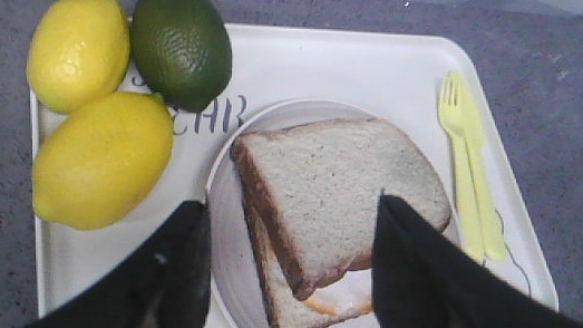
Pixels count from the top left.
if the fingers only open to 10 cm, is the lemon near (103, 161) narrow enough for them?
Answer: yes
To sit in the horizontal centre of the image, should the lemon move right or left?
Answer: right
